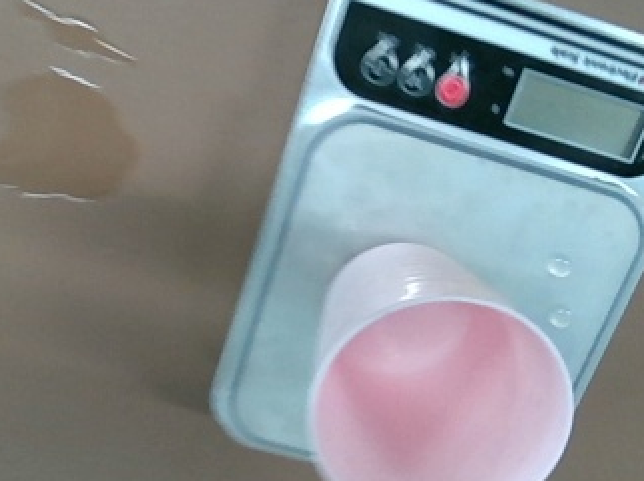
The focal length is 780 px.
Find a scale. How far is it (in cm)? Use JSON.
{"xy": [478, 121], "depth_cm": 29.1}
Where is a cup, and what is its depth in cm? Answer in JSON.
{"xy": [442, 391], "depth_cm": 29.2}
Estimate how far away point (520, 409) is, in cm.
25.6
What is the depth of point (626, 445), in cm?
36.3
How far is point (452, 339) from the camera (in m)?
0.30
